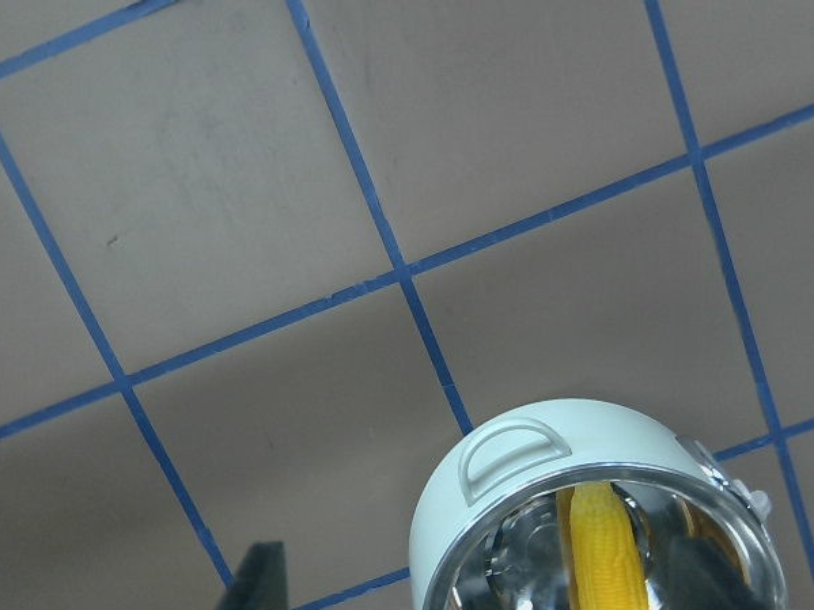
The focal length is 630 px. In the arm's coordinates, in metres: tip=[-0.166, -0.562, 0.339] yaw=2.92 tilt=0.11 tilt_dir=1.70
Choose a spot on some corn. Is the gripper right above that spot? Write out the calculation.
Corn: at (612, 590)
Going straight down, the gripper lands at: (422, 312)
Offset right in the image: about 0.126 m
Offset up in the image: about -0.183 m
Image right, in the arm's axes = (cos(yaw), sin(yaw)) = (cos(2.92), sin(2.92)) = (-0.976, 0.220)
Image up, in the arm's axes = (-sin(yaw), cos(yaw)) = (-0.220, -0.976)
Move = offset right * image right + offset up * image up = 0.126 * (-0.976, 0.220) + (-0.183) * (-0.220, -0.976) = (-0.083, 0.206) m
Goal = tip + move = (-0.166, -0.562) + (-0.083, 0.206) = (-0.249, -0.356) m
Length of the move = sqrt((-0.083)^2 + 0.206^2) = 0.222 m
Lined up (within 0.02 m)? 0.222 >= 0.02, so no
